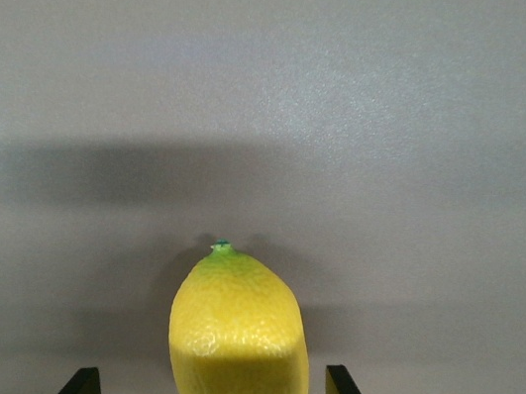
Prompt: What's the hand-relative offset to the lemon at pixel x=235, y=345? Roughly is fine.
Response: Right 1 cm, up 2 cm, back 2 cm

